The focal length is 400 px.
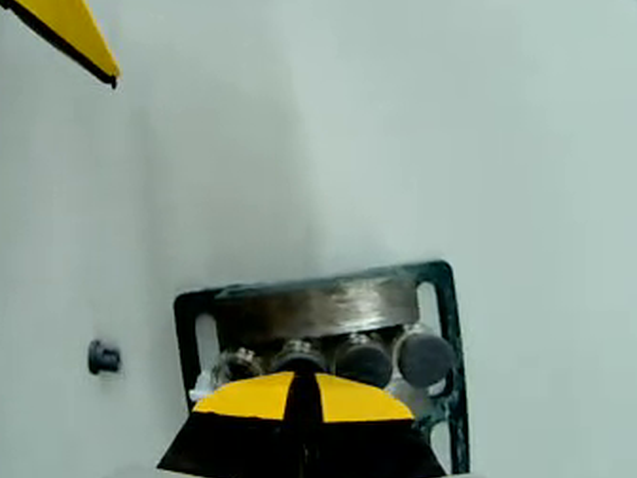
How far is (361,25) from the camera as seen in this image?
0.691 ft

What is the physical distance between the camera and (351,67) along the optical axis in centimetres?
20.7

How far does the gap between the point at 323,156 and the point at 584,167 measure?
0.163m

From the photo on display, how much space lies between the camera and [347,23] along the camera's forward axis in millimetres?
211

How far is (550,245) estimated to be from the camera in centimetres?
20.1

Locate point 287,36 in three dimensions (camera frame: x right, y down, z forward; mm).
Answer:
(-17, -114, 208)

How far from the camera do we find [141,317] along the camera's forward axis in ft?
0.626

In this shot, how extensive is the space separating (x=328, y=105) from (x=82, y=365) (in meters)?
0.196

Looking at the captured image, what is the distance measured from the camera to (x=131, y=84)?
203 mm

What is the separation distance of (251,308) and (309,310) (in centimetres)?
2.2

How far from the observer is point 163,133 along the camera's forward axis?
0.201 meters

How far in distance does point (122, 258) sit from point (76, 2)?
138 millimetres

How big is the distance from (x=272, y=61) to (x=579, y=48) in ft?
0.700

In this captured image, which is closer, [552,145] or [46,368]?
[46,368]

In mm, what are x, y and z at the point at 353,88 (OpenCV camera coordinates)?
(20, -81, 206)

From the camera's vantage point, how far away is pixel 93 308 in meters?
0.190

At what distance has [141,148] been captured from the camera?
19.9 cm

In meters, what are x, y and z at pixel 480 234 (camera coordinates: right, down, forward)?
(0.085, -0.001, 0.201)

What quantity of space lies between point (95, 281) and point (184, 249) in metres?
0.055
